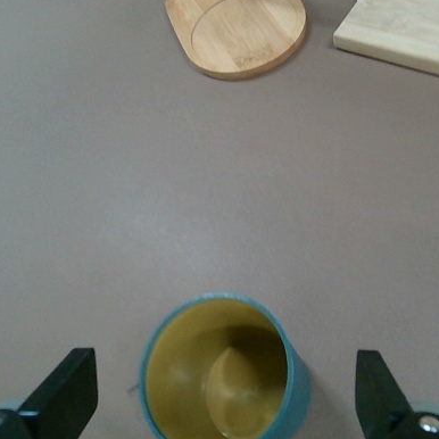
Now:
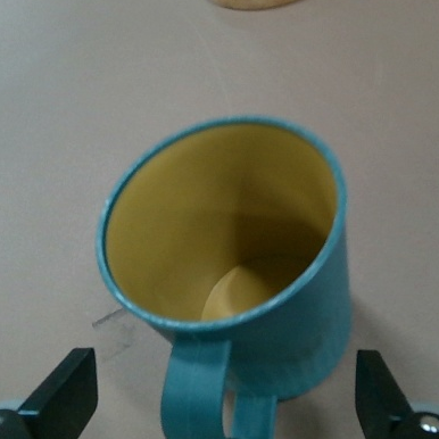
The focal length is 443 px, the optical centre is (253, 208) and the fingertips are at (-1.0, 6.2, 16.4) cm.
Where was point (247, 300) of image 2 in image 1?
[237, 376]
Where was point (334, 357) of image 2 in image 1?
[302, 414]
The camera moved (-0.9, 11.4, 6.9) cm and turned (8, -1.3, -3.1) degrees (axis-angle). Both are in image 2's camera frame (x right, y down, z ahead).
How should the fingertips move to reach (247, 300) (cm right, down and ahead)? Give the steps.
Match in image 1: (237, 376)
Lens distortion: small
Without the rotation = (237, 376) rotated by (-8, 1.3, 3.1) degrees = (235, 450)
Shift in y = 450 - 300 = 150 px
Pixels from centre = 450 - 208 = 242 px
Depth = (focal length * move down - pixels from centre * move ahead) / shift = (443 * 11.4 - 242 * 6.9) / 150 = (5050.2 - 1669.8) / 150 = 3380.4 / 150 = 22.5 cm
Right of the camera = (x - centre x) * depth / focal length = (247 - 253) * 22.5 / 443 = -0.3 cm
Down from the camera = (y - centre y) * depth / focal length = (300 - 208) * 22.5 / 443 = 4.7 cm
Offset = (right, down, depth) - fingertips = (-0.3, 4.7, 22.5) - (-1.0, 6.2, 16.4) = (0.7, -1.5, 6.1) cm
Is that point where the fingertips would close? no
